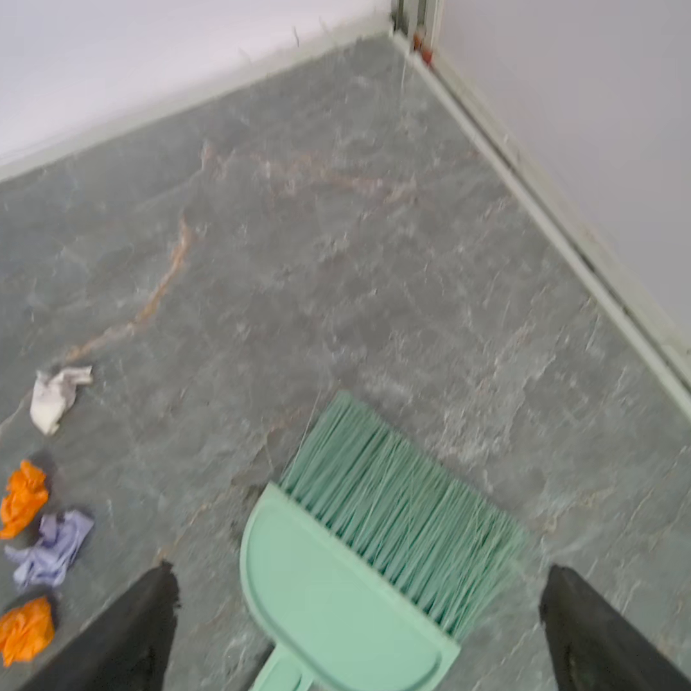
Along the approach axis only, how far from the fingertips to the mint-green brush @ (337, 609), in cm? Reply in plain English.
Only counting the approach direction, the mint-green brush @ (337, 609) is forward of the fingertip plane by 7.7 cm.
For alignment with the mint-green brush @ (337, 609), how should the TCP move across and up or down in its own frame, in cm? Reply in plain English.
Aligning the claw with the mint-green brush @ (337, 609) in the gripper's frame takes 0.9 cm to the left and 12.2 cm down.
